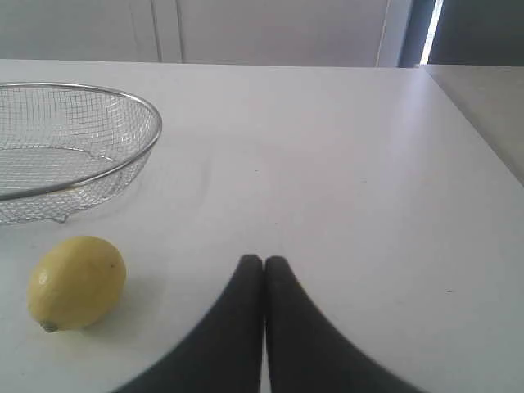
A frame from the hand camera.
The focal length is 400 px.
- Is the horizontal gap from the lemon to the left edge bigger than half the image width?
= no
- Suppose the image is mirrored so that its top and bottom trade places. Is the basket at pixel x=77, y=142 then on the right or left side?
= left
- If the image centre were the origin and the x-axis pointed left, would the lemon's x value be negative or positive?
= positive
